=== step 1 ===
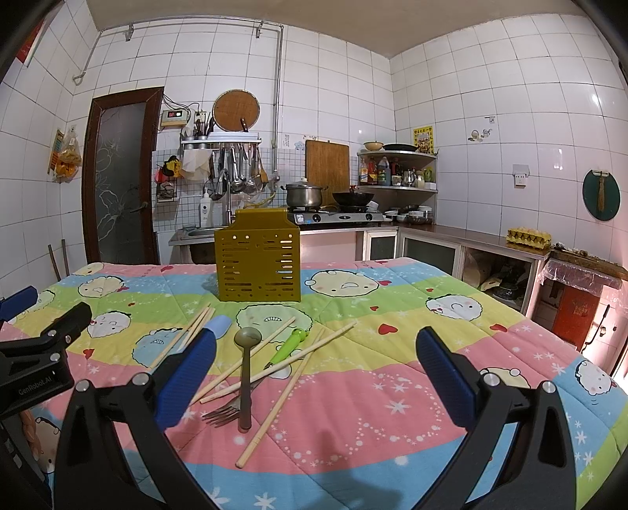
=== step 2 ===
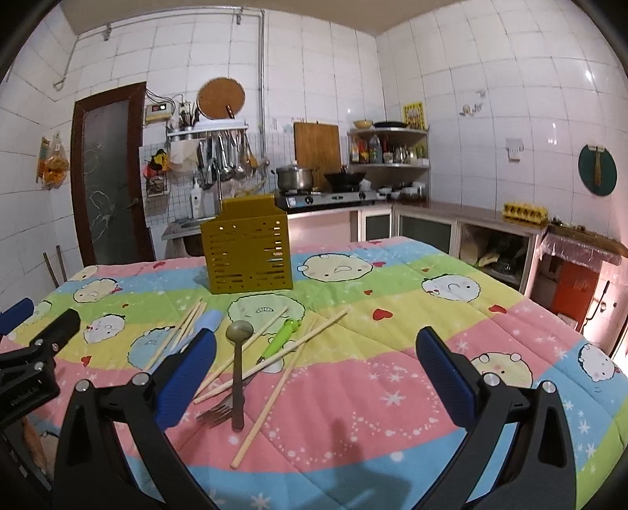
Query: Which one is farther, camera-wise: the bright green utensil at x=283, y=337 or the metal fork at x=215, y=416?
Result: The bright green utensil
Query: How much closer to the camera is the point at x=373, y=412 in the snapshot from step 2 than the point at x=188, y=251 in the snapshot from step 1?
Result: 108.9 centimeters
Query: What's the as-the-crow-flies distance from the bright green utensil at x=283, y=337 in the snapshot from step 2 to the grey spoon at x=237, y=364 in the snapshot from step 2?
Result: About 6.9 centimeters
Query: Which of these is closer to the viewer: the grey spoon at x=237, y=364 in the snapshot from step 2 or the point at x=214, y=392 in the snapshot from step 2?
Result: The point at x=214, y=392 in the snapshot from step 2
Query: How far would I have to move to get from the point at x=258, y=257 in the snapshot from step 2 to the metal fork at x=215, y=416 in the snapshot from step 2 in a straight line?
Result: About 27.7 centimeters
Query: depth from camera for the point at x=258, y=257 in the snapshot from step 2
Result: About 40.5 centimeters
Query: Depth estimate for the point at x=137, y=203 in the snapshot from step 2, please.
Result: About 135.2 centimeters
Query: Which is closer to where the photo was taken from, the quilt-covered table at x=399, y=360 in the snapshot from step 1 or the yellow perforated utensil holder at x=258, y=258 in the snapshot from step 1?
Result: The quilt-covered table
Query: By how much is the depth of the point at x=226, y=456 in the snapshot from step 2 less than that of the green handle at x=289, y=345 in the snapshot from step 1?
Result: 15.3 centimeters
